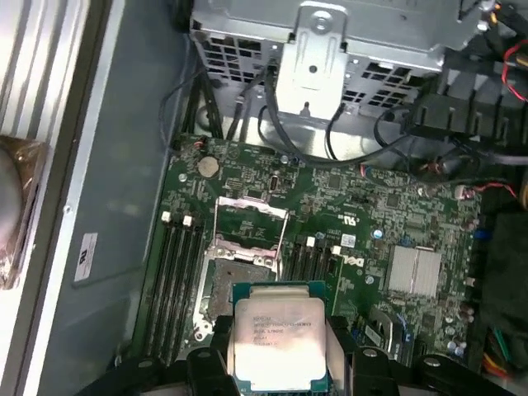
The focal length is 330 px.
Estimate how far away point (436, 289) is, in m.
0.308
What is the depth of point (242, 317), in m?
0.153
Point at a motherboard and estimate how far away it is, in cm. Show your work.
Pixel: (248, 214)
Opposite edges: (151, 245), (464, 292)
Span in pixels = sqrt((464 - 151)^2 + (292 - 245)^2) = 317 px
Real span: about 30.2 cm
Depth = focal length * real span / span in pixels = 330 * 30.2 / 317 = 31.4 cm
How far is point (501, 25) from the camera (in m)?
0.224
